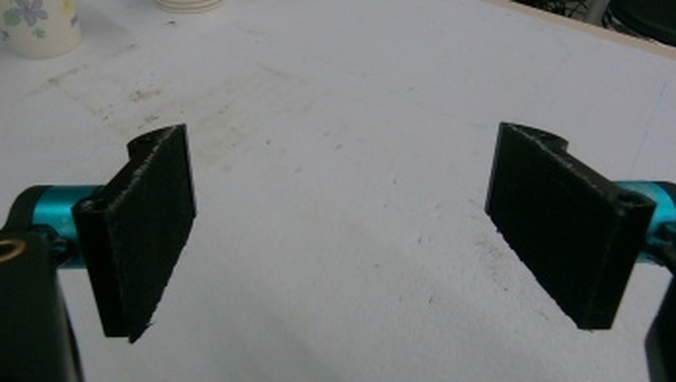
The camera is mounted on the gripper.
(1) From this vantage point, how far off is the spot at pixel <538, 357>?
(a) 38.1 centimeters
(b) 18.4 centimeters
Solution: b
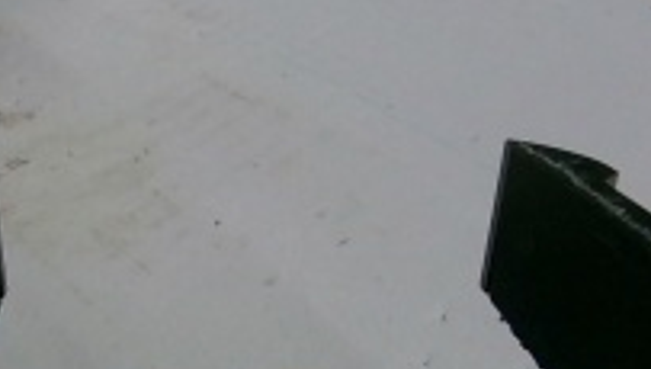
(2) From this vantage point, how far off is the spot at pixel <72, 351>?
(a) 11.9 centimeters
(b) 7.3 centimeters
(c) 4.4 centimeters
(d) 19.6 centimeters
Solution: d
